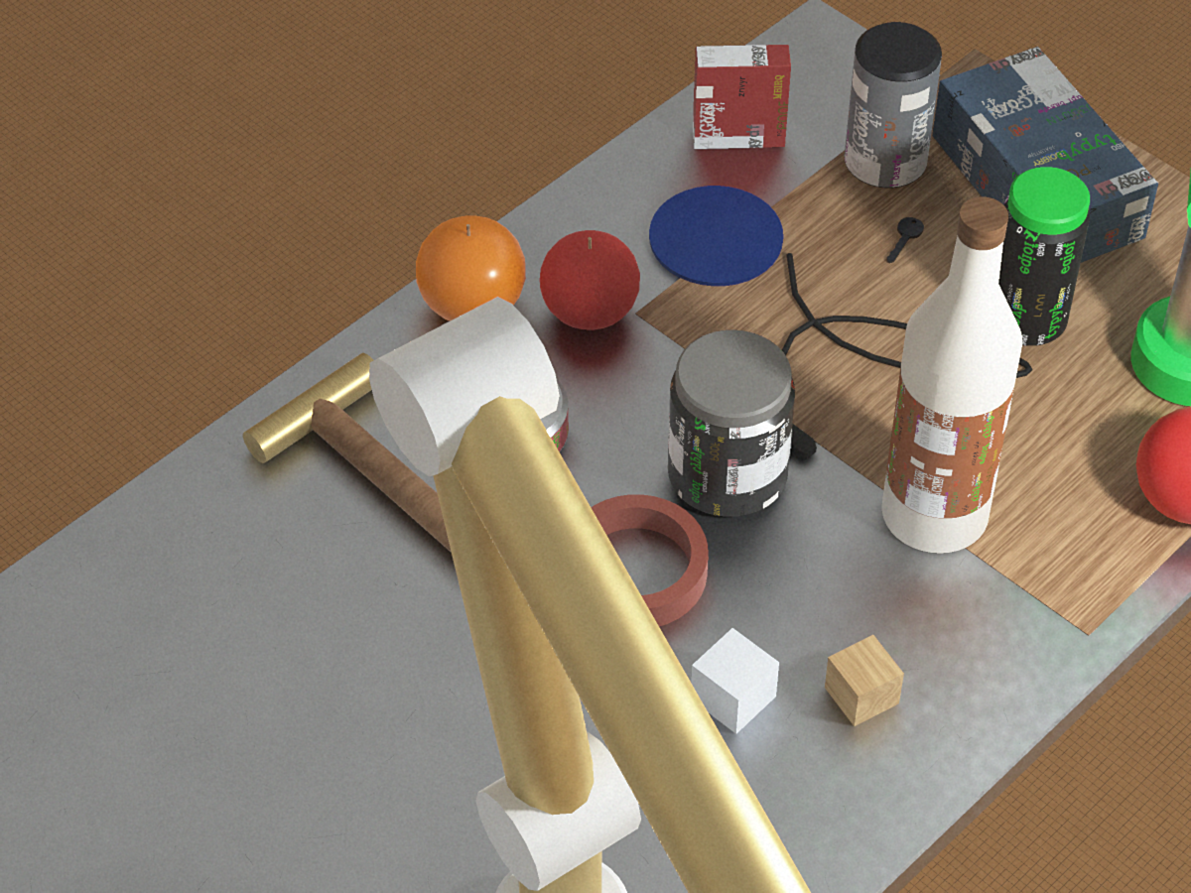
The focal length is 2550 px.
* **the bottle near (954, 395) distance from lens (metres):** 1.66
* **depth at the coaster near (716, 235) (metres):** 1.98
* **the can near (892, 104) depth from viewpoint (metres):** 1.94
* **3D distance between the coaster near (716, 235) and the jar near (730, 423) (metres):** 0.29
